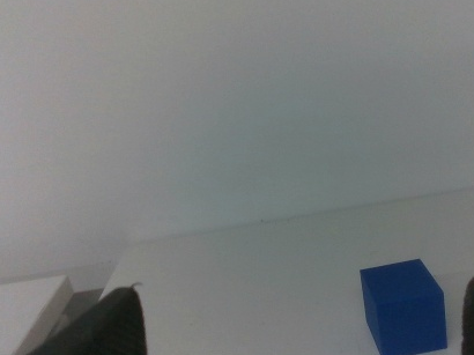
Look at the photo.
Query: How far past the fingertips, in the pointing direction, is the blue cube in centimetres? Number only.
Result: 22.6
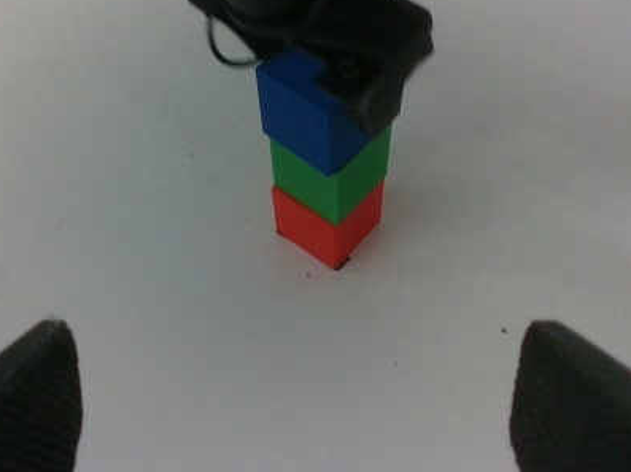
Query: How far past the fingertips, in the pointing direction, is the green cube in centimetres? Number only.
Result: 27.5
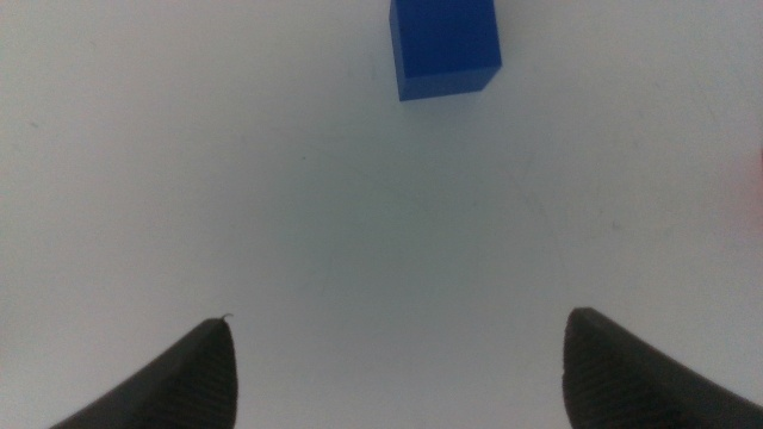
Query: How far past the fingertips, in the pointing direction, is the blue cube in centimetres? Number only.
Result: 17.8
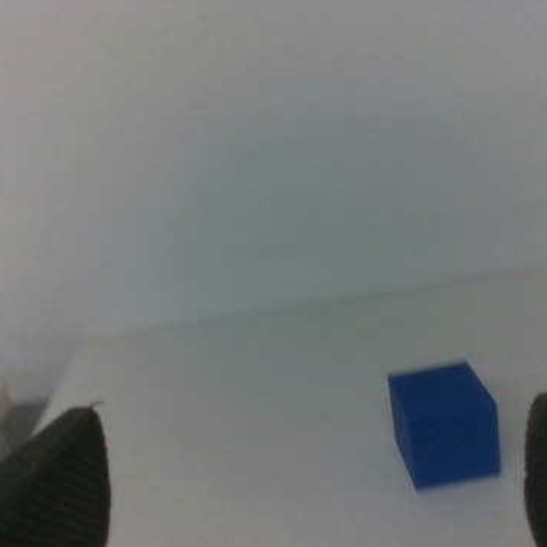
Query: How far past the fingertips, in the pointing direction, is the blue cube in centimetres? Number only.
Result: 22.8
